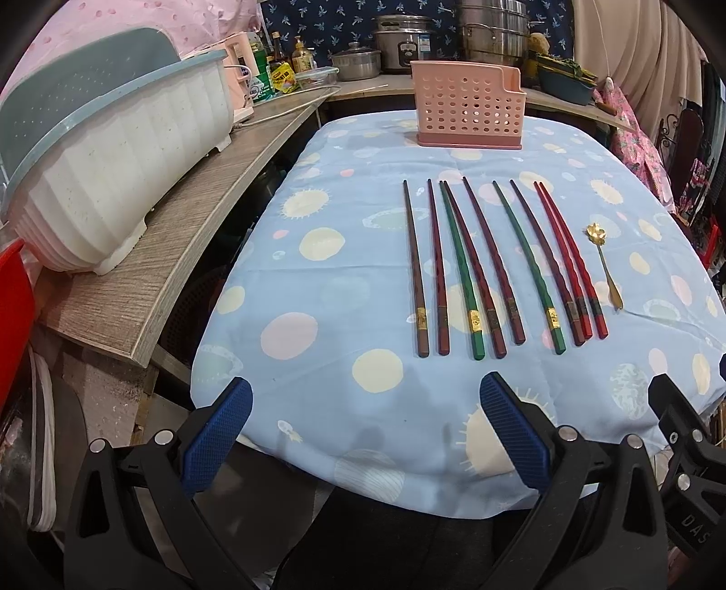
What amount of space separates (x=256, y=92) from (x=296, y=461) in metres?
0.98

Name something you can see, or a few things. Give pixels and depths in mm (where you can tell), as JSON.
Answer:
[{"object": "gold spoon", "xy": [606, 268]}, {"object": "pink holder", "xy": [468, 107], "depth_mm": 340}]

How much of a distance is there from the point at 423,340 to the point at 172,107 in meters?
0.40

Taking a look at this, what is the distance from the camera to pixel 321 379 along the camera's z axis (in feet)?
0.64

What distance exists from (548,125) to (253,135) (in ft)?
2.15

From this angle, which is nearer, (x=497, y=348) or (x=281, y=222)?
(x=497, y=348)

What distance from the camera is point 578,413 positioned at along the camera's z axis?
141 mm

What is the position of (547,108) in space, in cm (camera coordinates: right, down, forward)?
(58.8, -59.1, 59.4)

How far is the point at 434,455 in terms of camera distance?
150mm

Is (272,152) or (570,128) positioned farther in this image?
(570,128)

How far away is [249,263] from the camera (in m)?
0.29

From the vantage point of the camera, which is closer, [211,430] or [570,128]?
[211,430]

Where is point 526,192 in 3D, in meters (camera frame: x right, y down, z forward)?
(0.209, -0.130, 0.297)

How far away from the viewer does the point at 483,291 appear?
0.22 m

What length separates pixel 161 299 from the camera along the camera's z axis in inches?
7.18

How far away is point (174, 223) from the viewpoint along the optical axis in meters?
0.25

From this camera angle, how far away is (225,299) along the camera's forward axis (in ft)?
0.85

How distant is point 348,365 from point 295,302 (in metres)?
0.08
